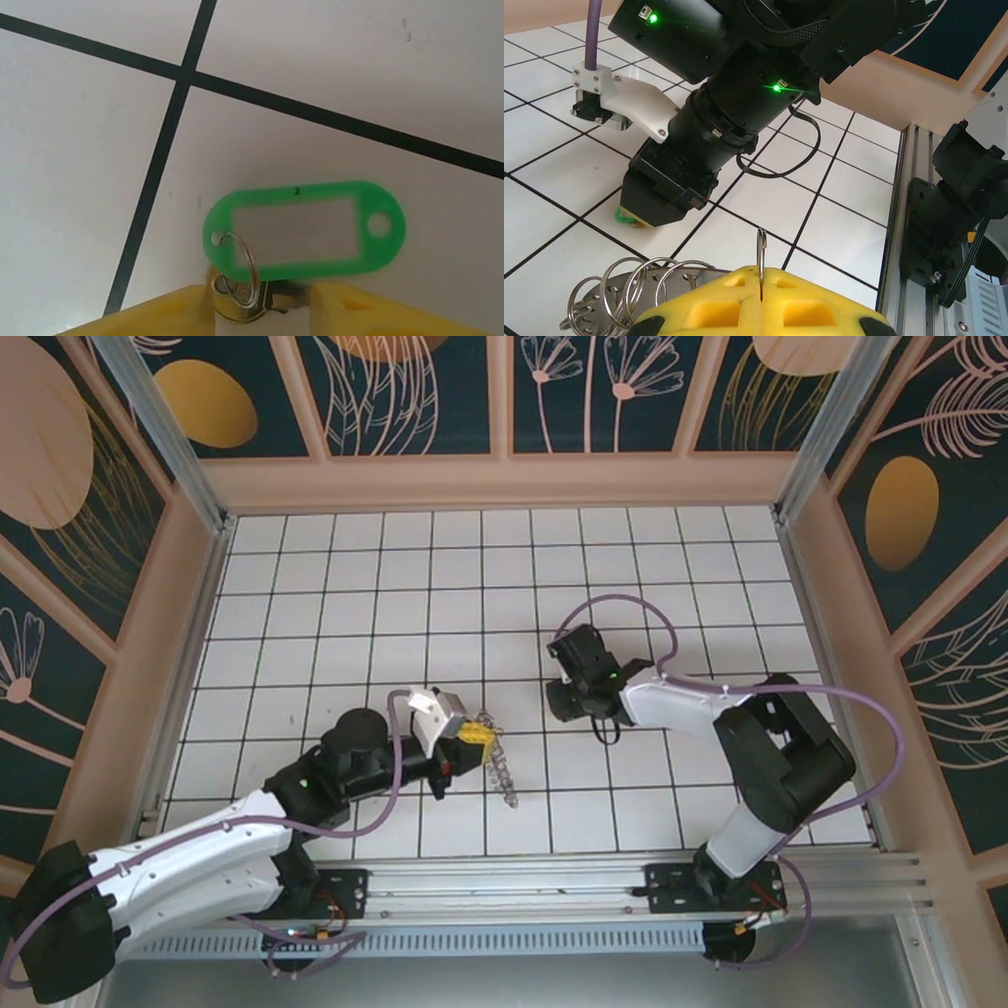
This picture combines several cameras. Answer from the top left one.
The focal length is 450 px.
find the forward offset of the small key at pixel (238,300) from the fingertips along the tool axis about 1.5 centimeters
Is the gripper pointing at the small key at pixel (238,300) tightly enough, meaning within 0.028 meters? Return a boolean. true
